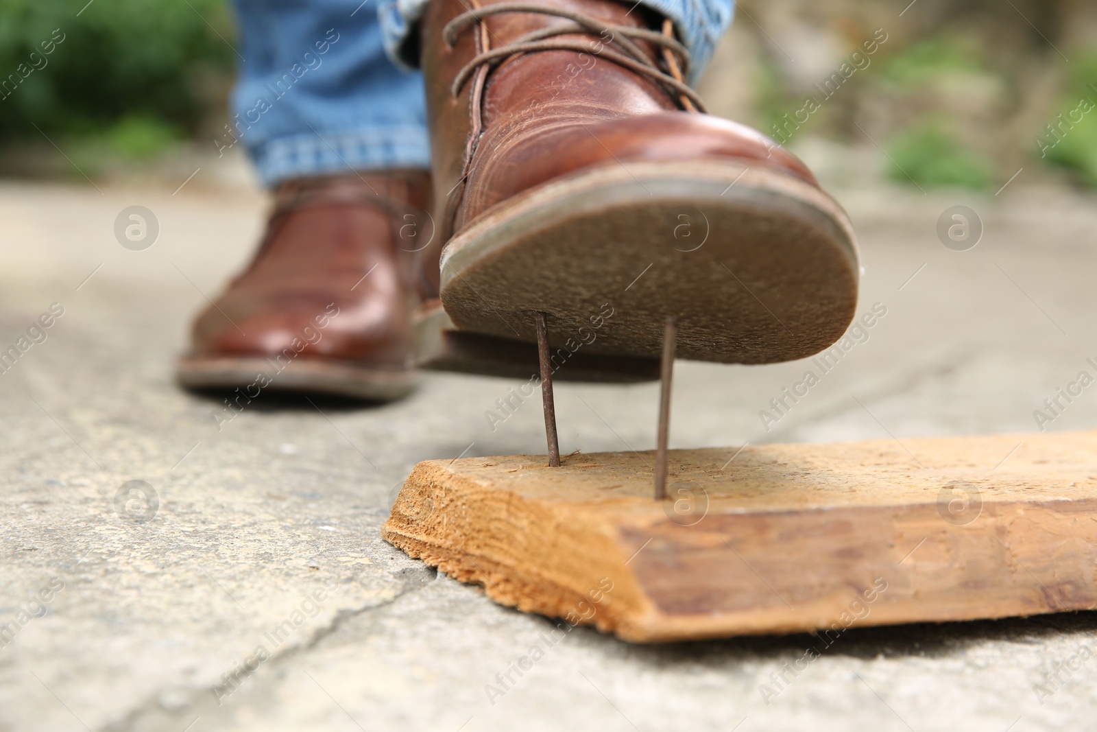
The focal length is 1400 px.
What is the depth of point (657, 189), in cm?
40.6
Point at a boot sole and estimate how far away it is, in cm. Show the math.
Position in the image: (661, 263)
Edges: (441, 263), (859, 265)
Apparent size = sqrt((859 - 441)^2 + (265 - 263)^2) = 418 px
True size ≈ 12.7 cm
Distance from the camera = focal length * true size / apparent size = 1400 * 12.7 / 418 = 42.5 cm
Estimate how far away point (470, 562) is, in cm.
45.4
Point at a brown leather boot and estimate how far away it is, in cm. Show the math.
Position in the image: (321, 293)
Edges: (232, 387), (427, 172)
Apparent size = sqrt((427 - 232)^2 + (387 - 172)^2) = 290 px
True size ≈ 13.7 cm
Distance from the camera = focal length * true size / apparent size = 1400 * 13.7 / 290 = 66.1 cm
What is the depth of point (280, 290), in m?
0.657
